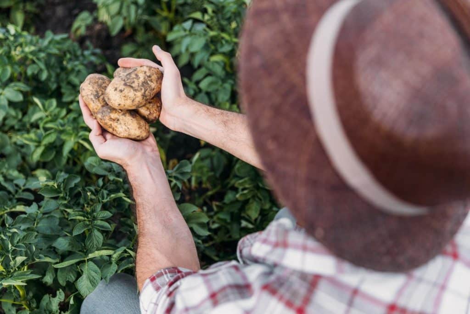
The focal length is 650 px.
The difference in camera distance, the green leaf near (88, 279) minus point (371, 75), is 309 mm.
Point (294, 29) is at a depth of 717 mm.
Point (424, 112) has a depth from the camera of 680 mm.
